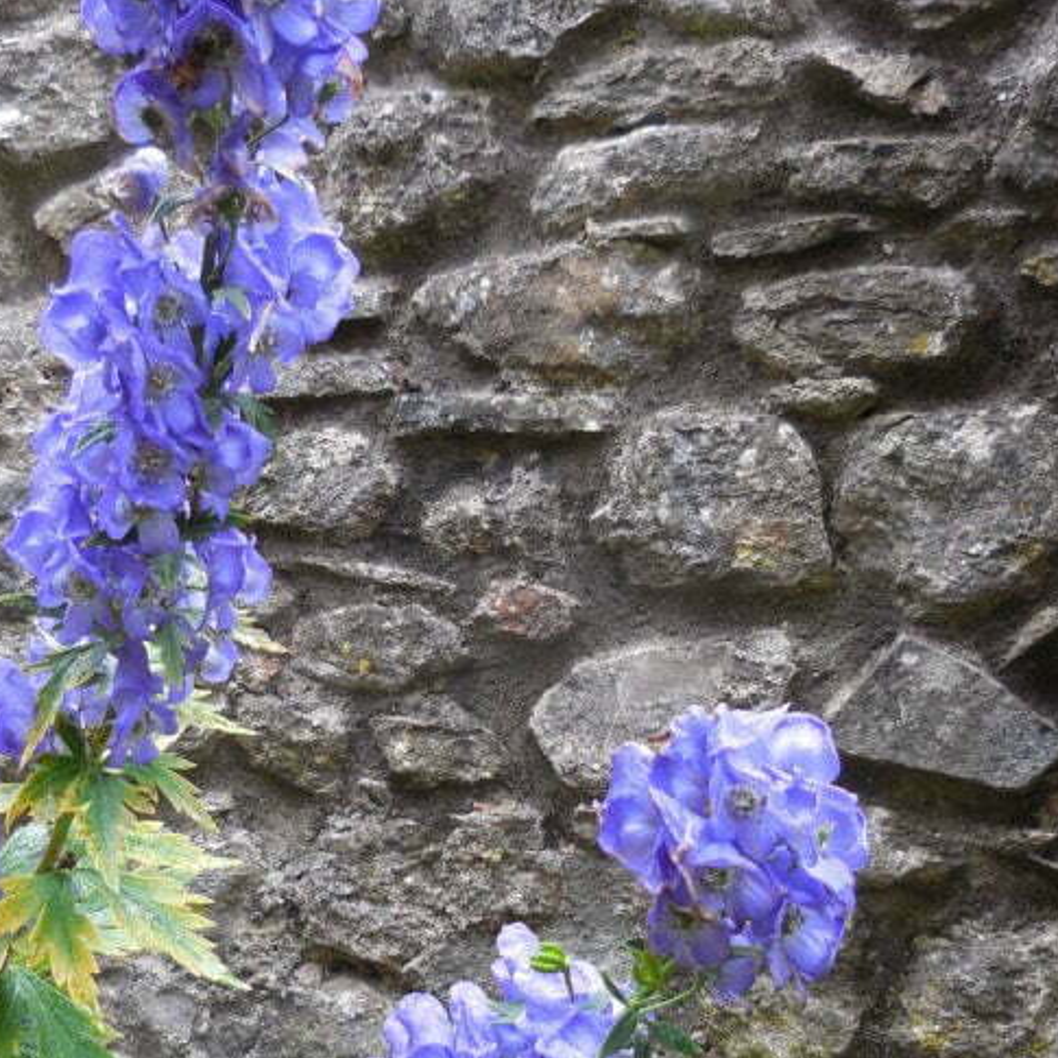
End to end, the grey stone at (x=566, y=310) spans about sixteen centimetres.
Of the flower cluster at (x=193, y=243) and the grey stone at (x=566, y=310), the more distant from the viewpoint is the grey stone.
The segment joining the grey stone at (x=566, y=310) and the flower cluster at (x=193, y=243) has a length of fifty-three centimetres.
